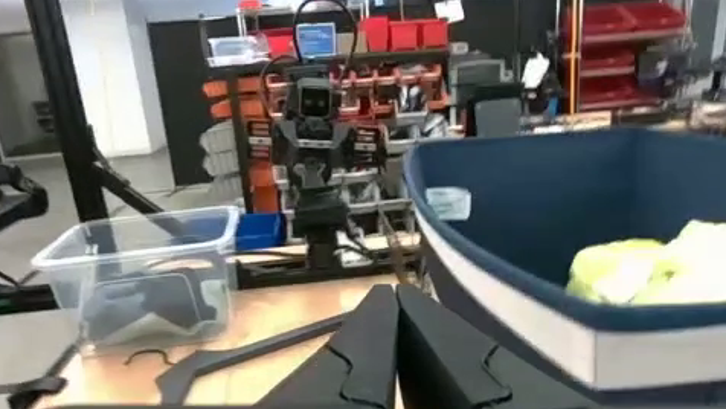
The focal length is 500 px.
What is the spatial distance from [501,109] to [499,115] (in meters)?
0.029

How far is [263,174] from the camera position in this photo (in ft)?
9.366

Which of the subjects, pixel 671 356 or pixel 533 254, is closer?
pixel 671 356

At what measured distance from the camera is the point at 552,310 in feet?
0.680

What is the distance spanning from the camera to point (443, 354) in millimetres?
71

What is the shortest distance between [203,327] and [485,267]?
0.522 meters

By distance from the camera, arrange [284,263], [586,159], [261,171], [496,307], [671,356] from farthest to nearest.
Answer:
[261,171] → [284,263] → [586,159] → [496,307] → [671,356]

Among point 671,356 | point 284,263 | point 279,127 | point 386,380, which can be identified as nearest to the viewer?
point 386,380

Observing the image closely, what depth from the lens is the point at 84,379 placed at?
607 millimetres

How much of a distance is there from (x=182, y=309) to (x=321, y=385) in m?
0.652

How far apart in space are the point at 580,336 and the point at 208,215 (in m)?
0.692

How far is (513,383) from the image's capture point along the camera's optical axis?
0.203 feet

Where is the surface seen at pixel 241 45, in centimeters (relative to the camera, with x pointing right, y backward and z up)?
(-69.9, -281.6, 91.4)

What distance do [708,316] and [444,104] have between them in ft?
7.792

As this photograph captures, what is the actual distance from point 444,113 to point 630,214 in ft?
6.603

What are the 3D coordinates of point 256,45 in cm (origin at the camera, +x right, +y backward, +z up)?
(-60.4, -278.6, 90.2)

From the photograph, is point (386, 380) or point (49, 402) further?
point (49, 402)

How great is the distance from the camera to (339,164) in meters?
0.668

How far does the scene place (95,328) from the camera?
644 millimetres

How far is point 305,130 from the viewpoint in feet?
2.211

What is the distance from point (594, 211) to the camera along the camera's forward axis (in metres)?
0.552

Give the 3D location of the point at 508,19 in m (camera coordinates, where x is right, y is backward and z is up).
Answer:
(1.336, -4.612, 1.704)

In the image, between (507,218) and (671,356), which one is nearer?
(671,356)
